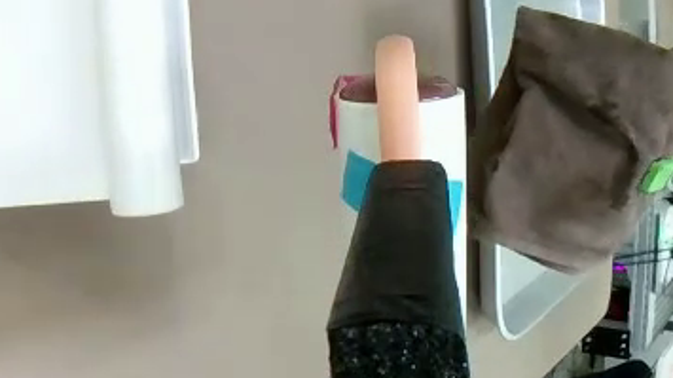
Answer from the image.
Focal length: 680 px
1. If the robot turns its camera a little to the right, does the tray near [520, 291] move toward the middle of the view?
yes
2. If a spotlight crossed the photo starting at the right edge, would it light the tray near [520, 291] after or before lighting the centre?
before
